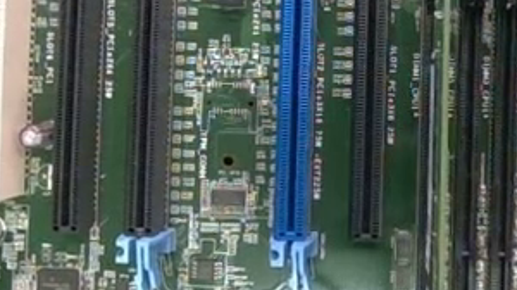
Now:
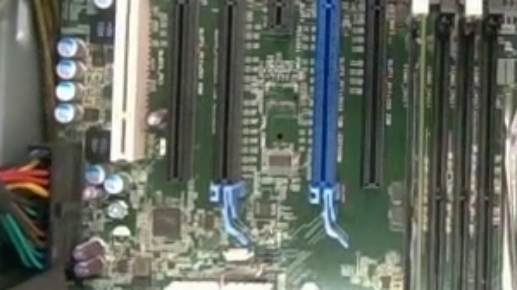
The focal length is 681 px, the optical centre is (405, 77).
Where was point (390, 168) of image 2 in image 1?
[393, 209]
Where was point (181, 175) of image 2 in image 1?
[75, 221]
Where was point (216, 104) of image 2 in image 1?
[131, 113]
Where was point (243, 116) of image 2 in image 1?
[173, 131]
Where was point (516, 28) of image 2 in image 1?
out of view
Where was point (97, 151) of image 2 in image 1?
out of view
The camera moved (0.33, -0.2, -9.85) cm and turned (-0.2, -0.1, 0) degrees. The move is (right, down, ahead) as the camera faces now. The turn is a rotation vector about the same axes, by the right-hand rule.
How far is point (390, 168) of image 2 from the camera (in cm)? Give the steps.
Match in image 1: (393, 209)
Lens distortion: small
With the camera's turn undone = (393, 209) rotated by (0.2, 0.1, 0) degrees = (394, 207)
Shift in y = 207 − 168 = 39 px
Pixels from centre = 207 − 77 = 130 px
Depth = (focal length × move down − pixels from centre × move ahead) / shift = (681 × (-0.2) − 130 × (-9.85)) / 39 = (-136.2 − (-1280.5)) / 39 = 1144.3 / 39 = 29.3 cm
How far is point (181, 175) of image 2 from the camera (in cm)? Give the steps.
Match in image 1: (75, 221)
Lens distortion: small
With the camera's turn undone = (75, 221) rotated by (0.2, 0.1, 0) degrees = (77, 218)
Shift in x = 77 − 181 = -104 px
Pixels from centre = 77 − 405 = -328 px
Depth = (focal length × move right − pixels from centre × move ahead) / shift = (681 × 0.33 − (-328) × (-9.85)) / (-104) = (224.73 − 3230.8) / (-104) = -3006.07 / (-104) = 28.9 cm
